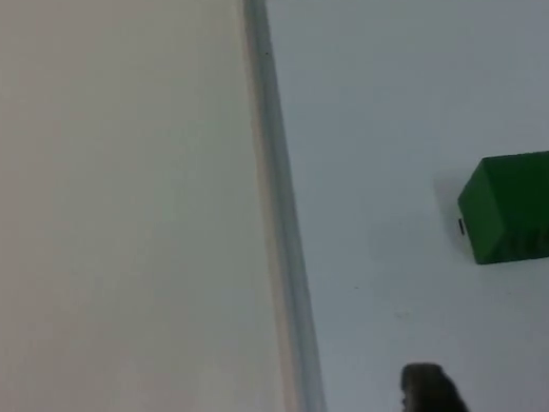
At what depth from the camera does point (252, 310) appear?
38.7 centimetres

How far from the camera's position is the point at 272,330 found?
0.38 metres

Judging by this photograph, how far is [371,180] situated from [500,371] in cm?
14.6

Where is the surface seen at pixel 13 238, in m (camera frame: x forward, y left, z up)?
(0.404, 0.162, -0.020)

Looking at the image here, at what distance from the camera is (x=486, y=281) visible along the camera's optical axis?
403mm

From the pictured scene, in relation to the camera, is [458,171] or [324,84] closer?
[458,171]

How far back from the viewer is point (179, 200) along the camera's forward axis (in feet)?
1.40

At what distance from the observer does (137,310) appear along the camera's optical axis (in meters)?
0.38

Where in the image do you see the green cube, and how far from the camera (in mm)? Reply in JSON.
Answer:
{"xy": [521, 208], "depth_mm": 368}

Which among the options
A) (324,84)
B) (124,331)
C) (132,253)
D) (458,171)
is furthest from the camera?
(324,84)

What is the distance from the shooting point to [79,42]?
49.4cm

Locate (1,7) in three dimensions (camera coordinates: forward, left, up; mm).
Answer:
(509, 210, 152)

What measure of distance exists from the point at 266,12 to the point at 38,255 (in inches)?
10.17

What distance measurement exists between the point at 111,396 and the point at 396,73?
30.4 centimetres

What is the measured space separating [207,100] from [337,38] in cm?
11.6

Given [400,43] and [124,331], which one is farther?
[400,43]

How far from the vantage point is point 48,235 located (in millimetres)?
407

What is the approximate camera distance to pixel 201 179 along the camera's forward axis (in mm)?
435
